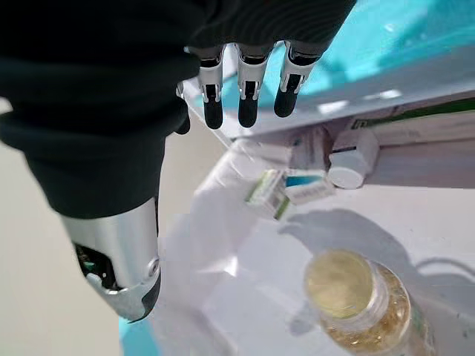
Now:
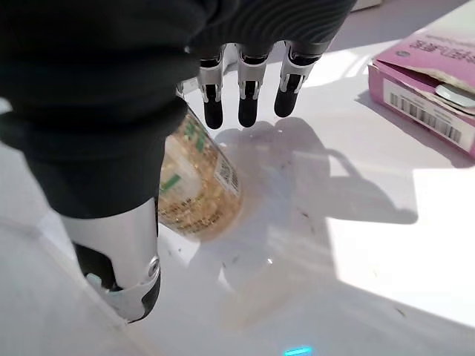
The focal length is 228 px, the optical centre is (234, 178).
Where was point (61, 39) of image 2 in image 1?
on the gripper
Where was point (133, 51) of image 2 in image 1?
on the gripper
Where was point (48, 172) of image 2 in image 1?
on the gripper
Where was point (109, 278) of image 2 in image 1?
on the gripper
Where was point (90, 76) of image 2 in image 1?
on the gripper
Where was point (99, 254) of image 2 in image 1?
on the gripper
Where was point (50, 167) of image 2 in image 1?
on the gripper
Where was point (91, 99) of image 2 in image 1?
on the gripper
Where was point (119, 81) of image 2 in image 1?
on the gripper
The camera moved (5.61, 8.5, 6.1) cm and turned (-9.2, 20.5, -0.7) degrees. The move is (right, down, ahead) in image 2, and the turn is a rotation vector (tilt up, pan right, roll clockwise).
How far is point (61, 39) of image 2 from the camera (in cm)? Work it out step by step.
Same point in image 1: it moves with the camera, so can't triangulate
Depth ≈ 3.8 cm
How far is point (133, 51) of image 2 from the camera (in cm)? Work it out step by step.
Same point in image 1: it moves with the camera, so can't triangulate
Depth ≈ 4.3 cm
